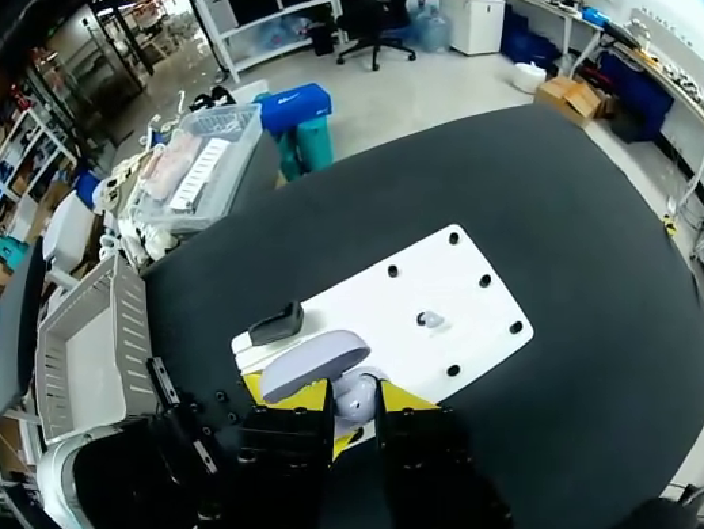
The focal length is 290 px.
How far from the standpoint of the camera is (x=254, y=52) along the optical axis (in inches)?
87.05

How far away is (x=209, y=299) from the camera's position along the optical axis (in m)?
0.342

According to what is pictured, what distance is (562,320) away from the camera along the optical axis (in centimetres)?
25.6

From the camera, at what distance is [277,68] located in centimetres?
228.5

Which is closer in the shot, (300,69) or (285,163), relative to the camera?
(285,163)

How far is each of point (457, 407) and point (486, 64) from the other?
272.2cm

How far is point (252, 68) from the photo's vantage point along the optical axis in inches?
95.37

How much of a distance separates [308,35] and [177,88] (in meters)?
2.009

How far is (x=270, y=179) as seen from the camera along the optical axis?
29.14 inches

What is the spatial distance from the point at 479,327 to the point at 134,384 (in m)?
0.404

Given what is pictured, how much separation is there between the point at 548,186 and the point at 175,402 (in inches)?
18.88

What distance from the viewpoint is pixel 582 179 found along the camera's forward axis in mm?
332

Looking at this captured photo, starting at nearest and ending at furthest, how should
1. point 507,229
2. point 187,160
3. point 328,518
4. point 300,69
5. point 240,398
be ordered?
point 328,518 → point 240,398 → point 507,229 → point 187,160 → point 300,69

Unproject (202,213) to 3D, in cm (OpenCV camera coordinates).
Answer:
(-32.2, -11.2, 55.2)

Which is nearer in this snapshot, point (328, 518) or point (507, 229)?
point (328, 518)

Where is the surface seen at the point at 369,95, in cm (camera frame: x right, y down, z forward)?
(12.1, -119.9, 177.4)

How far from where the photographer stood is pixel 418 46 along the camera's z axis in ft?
6.684

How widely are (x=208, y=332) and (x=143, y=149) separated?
114.18 inches

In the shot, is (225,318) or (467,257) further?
(225,318)

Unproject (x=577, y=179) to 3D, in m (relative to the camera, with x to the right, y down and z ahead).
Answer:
(0.353, -0.138, 0.333)

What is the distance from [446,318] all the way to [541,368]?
0.404ft

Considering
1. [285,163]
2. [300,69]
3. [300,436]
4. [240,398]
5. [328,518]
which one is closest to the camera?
[300,436]

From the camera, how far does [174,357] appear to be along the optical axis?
0.313 m
